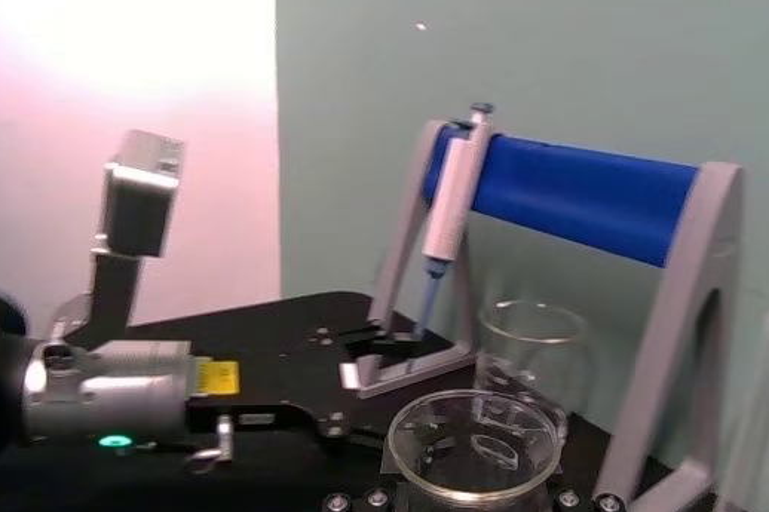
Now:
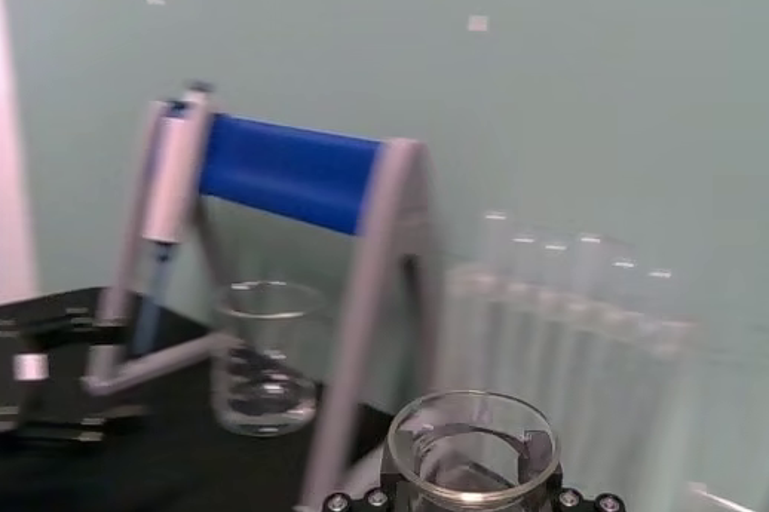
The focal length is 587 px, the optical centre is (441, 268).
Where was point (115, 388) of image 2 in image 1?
[371, 392]
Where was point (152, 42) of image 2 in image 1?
[413, 65]
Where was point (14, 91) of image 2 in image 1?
[279, 113]
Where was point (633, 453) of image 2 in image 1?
out of view
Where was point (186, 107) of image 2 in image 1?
[470, 128]
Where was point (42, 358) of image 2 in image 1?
[354, 367]
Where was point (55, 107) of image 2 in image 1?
[314, 127]
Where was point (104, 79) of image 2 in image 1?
[363, 101]
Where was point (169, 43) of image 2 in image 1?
[431, 66]
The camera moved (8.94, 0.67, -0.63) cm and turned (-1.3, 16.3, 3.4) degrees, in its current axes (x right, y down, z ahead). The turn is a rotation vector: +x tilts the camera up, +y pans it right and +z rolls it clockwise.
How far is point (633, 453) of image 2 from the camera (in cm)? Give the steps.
Same point in image 1: out of view, so can't triangulate
Depth: about 43.7 cm
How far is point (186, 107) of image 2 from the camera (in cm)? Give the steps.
Same point in image 1: (470, 128)
Lens distortion: small
Without the rotation = (470, 128) rotated by (1.3, -16.3, -3.4) degrees = (291, 113)
Shift in x = 291 - 186 = 105 px
Pixels from centre = 291 - 441 = -150 px
Depth = (focal length * move right - pixels from centre * move ahead) / shift = (587 * 8.94 - (-150) * (-0.63)) / 105 = (5247.78 - 94.5) / 105 = 5153.28 / 105 = 49.1 cm
